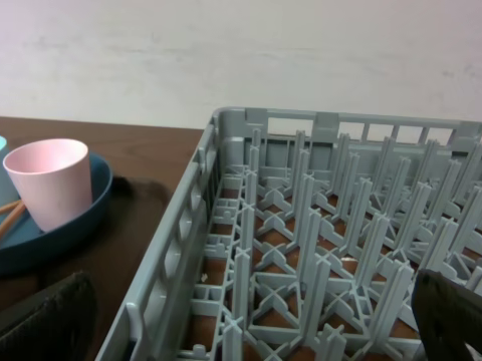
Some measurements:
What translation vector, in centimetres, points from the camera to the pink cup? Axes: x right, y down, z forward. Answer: [-18.4, 0.1, 29.3]
